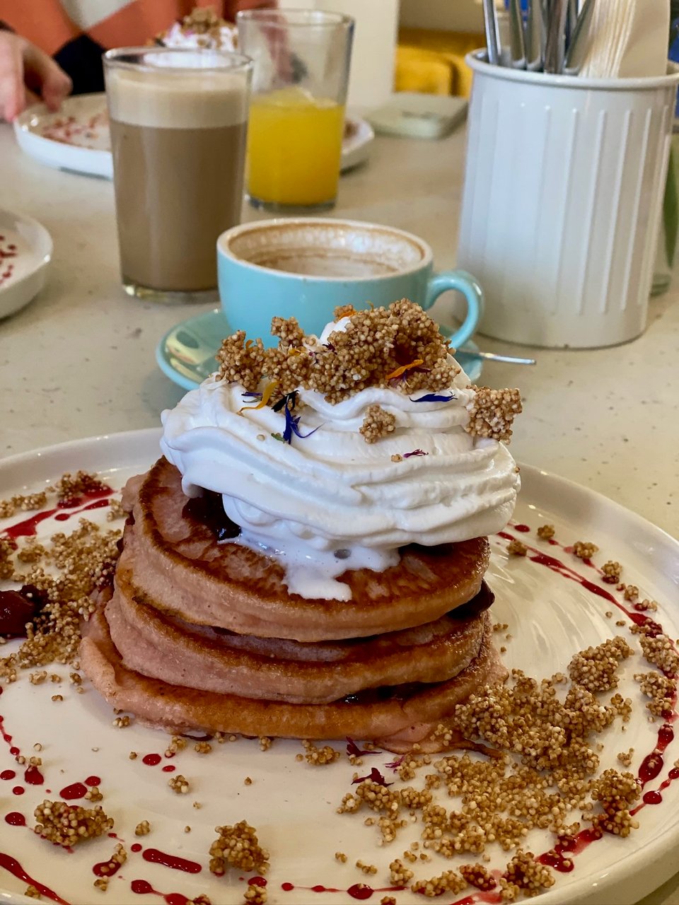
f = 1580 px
In camera coordinates, the blue cappuccino cup has a depth of 0.707 metres.
Seen from the camera, the pancake at (x=283, y=716) lies at a depth of 0.503 metres.
Seen from the camera, the latte glass at (x=175, y=163) lies at a depth of 0.760 metres.
